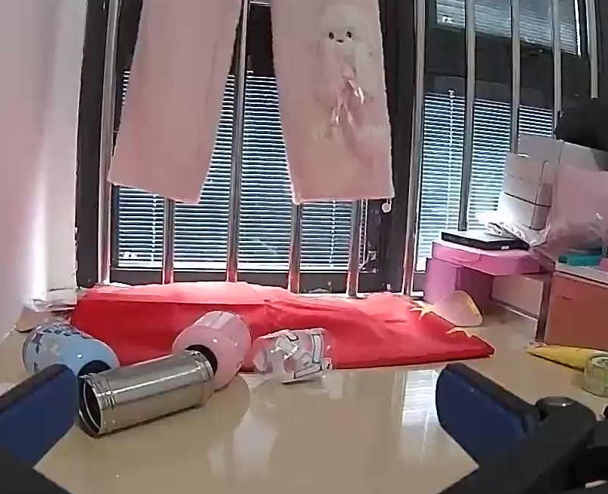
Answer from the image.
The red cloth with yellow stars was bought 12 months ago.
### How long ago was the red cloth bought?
12 months ago

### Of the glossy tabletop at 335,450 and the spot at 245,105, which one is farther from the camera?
The spot at 245,105.

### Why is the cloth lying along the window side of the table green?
It isn't green; it's red.

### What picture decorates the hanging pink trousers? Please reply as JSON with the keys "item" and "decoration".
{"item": "pink trousers", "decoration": "fluffy white animal with dark eyes"}

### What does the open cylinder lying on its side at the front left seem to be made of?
Shiny metal, perhaps stainless steel

